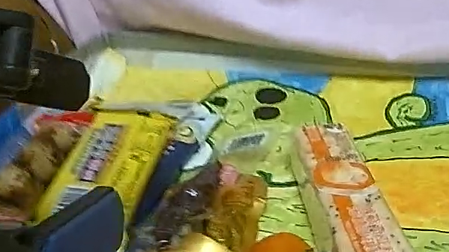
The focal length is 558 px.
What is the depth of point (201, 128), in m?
0.391
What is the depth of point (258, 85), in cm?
44.7
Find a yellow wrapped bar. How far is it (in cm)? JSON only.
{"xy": [108, 160], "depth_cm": 29.8}
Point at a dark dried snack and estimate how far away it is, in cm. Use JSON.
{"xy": [202, 206], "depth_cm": 29.0}
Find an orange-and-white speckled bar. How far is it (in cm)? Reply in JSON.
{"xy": [356, 213], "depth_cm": 27.2}
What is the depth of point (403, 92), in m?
0.430
